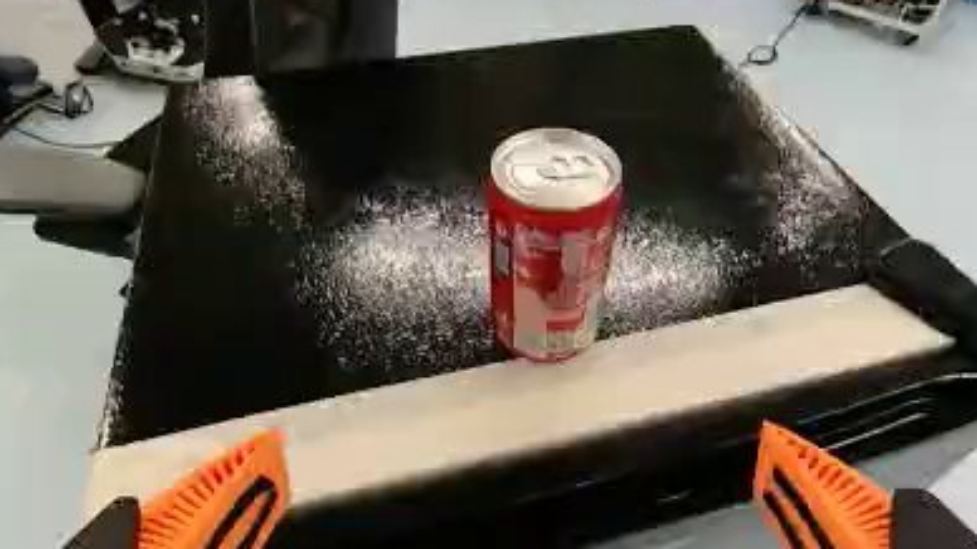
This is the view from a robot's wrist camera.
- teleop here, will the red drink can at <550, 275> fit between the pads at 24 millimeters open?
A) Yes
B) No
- B
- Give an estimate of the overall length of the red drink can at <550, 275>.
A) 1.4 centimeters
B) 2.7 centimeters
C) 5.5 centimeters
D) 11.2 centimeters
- D
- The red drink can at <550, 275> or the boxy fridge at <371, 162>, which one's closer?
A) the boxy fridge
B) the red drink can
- B
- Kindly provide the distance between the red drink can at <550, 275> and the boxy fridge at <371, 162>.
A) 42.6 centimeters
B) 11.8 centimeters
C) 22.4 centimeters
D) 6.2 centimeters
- C
